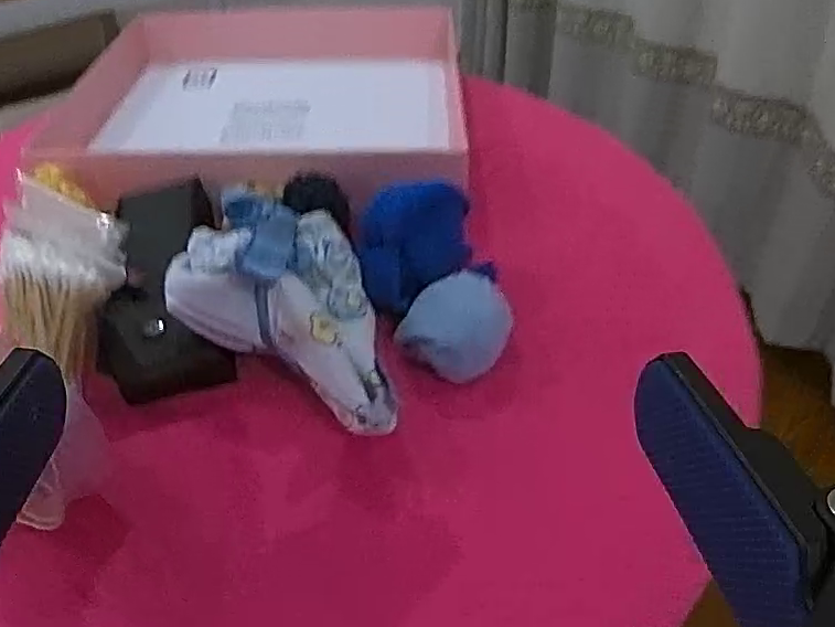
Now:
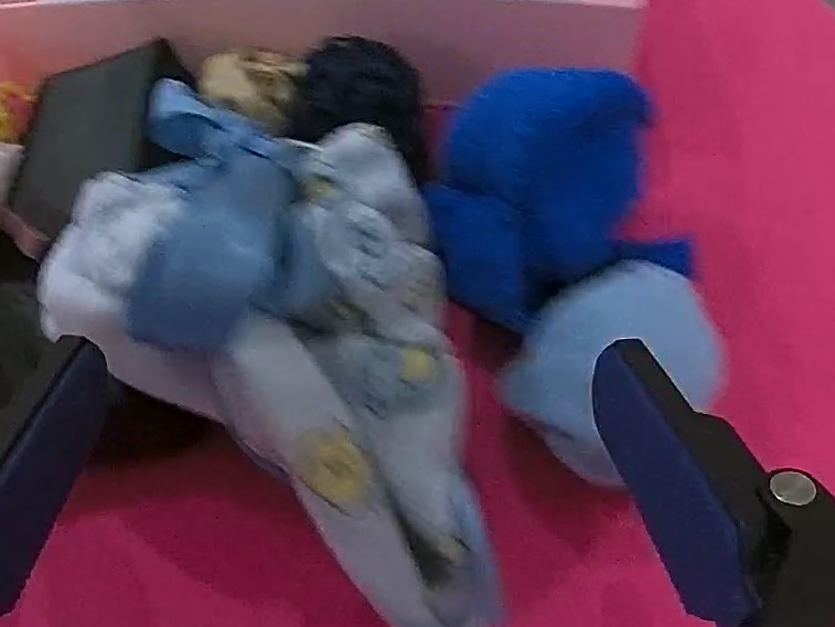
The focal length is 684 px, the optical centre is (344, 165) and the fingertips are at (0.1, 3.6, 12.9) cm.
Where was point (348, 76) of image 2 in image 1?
[309, 191]
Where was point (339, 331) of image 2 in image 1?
[318, 286]
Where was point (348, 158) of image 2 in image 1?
[316, 222]
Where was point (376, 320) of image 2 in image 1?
[335, 282]
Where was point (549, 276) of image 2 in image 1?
[416, 281]
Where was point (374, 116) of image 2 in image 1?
[325, 208]
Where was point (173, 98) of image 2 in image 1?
[229, 194]
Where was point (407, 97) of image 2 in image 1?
[341, 202]
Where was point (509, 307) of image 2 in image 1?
[395, 298]
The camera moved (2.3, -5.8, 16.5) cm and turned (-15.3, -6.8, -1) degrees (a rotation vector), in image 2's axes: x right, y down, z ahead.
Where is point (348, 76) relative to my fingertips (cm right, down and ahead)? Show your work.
Match in image 1: (309, 191)
Lens distortion: small
Without the rotation = (309, 191) rotated by (15.3, 6.8, 1) degrees = (392, 5)
Parallax in y = 5 − 76 = -71 px
Pixels from centre = 5 − 165 = -160 px
Depth = (focal length × move down − pixels from centre × move ahead) ÷ parallax = (684 × (-5.8) − (-160) × 16.5) ÷ (-71) = (-3967.2 − (-2640)) ÷ (-71) = -1327.2 ÷ (-71) = 18.7 cm
Right of the camera = (x − centre x) × depth ÷ focal length = (348 − 344) × 18.7 ÷ 684 = 0.1 cm
Down from the camera = (y − centre y) × depth ÷ focal length = (76 − 165) × 18.7 ÷ 684 = -2.4 cm
Offset = (right, down, depth) − fingertips = (0.1, -2.4, 18.7) − (0.1, 3.6, 12.9) = (0.0, -6.0, 5.8) cm
If I closed now, would that point be between the fingertips? no
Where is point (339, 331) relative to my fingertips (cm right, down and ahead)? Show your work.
Match in image 1: (318, 286)
Lens distortion: small
Without the rotation = (318, 286) rotated by (15.3, 6.8, 1) degrees = (399, 102)
Parallax in y = 102 − 331 = -229 px
Pixels from centre = 102 − 165 = -63 px
Depth = (focal length × move down − pixels from centre × move ahead) ÷ parallax = (684 × (-5.8) − (-63) × 16.5) ÷ (-229) = (-3967.2 − (-1039.5)) ÷ (-229) = -2927.7 ÷ (-229) = 12.8 cm
Right of the camera = (x − centre x) × depth ÷ focal length = (339 − 344) × 12.8 ÷ 684 = -0.1 cm
Down from the camera = (y − centre y) × depth ÷ focal length = (331 − 165) × 12.8 ÷ 684 = 3.1 cm
Offset = (right, down, depth) − fingertips = (-0.1, 3.1, 12.8) − (0.1, 3.6, 12.9) = (-0.2, -0.5, -0.1) cm
If I closed now, would that point be between the fingertips? yes
